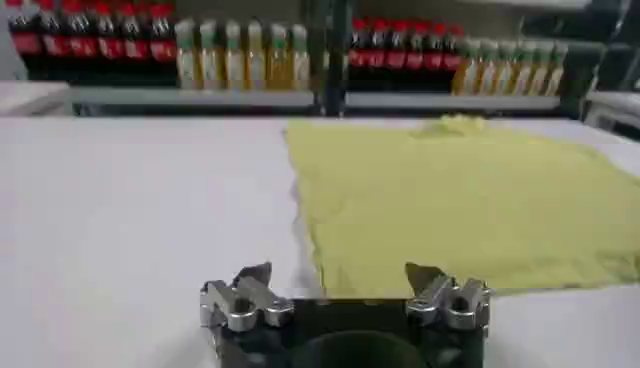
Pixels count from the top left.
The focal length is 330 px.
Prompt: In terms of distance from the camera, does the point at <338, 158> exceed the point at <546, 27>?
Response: no

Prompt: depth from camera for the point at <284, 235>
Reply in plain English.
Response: Close to 0.312 m.

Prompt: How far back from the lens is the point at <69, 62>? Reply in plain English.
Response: Around 0.969 m.

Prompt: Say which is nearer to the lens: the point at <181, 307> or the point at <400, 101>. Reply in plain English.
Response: Looks like the point at <181, 307>.

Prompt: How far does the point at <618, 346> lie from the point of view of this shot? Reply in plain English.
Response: About 0.226 m from the camera.

